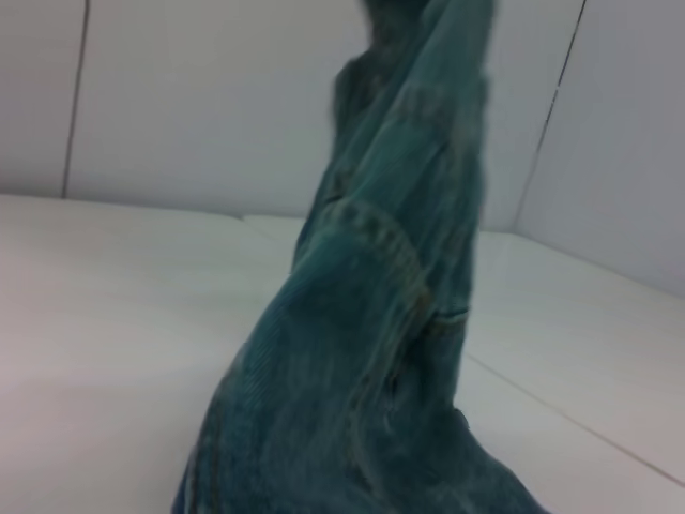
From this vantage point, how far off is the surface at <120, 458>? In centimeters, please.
~28.8 centimeters
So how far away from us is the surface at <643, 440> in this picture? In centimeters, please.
~44.8 centimeters
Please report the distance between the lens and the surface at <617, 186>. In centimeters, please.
~103.0 centimeters
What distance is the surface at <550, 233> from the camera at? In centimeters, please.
~111.3 centimeters
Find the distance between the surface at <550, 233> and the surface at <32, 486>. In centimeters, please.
~98.4 centimeters
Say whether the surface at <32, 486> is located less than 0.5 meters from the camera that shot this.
Yes
